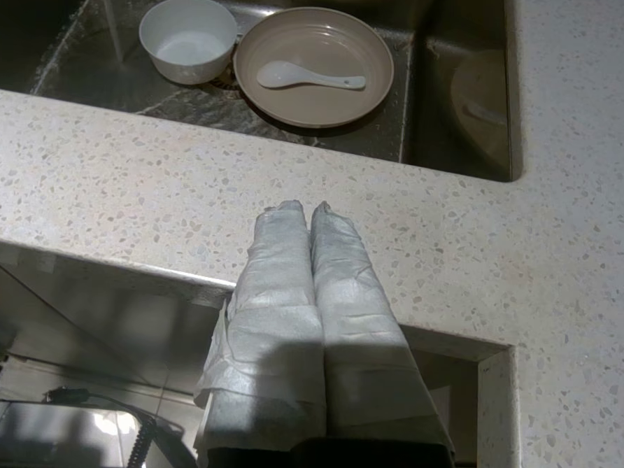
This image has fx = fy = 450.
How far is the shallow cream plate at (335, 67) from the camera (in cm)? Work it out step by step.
True size ≈ 18.3 cm
Endpoints: (234, 67), (393, 67)
Size in pixels = 393 − 234 = 159 px
Depth = focal length × true size / size in pixels = 450 × 18.3 / 159 = 51.8 cm
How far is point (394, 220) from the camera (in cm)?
21.8
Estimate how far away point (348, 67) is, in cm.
53.8
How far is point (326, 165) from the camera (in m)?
0.231
